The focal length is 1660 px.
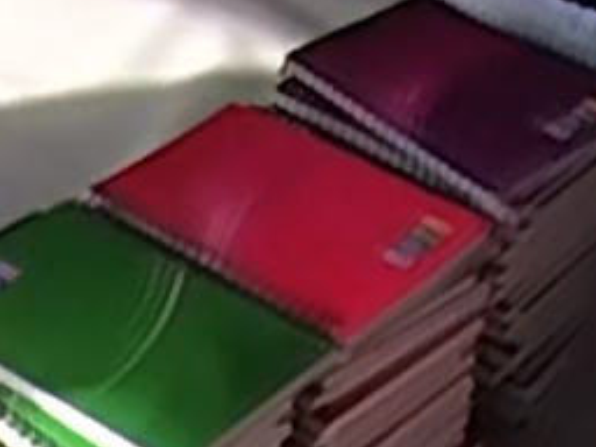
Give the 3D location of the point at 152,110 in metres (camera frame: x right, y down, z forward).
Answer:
(-0.080, -0.062, 0.911)

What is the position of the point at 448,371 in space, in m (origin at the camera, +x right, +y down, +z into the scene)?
(0.056, 0.056, 0.627)

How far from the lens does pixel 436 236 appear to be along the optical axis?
593 mm

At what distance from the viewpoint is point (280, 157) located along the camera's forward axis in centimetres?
62.7

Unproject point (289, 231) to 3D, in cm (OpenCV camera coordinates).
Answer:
(-0.3, 0.3, 59.2)

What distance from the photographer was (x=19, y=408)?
1.753 feet

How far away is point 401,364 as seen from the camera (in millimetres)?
598

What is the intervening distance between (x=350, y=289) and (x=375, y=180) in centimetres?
6.4

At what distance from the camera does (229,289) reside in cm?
56.9

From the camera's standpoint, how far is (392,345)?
58.4cm

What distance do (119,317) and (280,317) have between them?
0.05m

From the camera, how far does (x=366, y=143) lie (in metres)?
0.66

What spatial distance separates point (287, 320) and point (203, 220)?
2.34 inches

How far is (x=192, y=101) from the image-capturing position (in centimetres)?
91.5

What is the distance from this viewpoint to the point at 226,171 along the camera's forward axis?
2.033 ft
